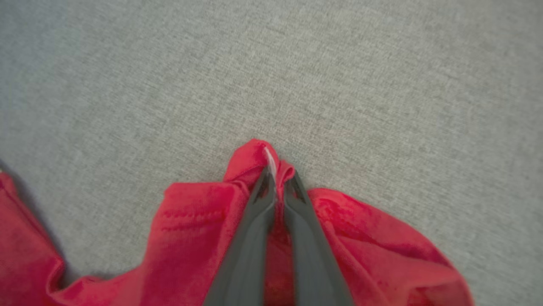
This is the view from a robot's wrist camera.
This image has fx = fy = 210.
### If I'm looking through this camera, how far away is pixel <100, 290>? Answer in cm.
around 9.5 centimeters

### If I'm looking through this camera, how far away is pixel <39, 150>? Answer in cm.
around 11.2 centimeters

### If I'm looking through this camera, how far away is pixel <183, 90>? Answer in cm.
around 10.8 centimeters

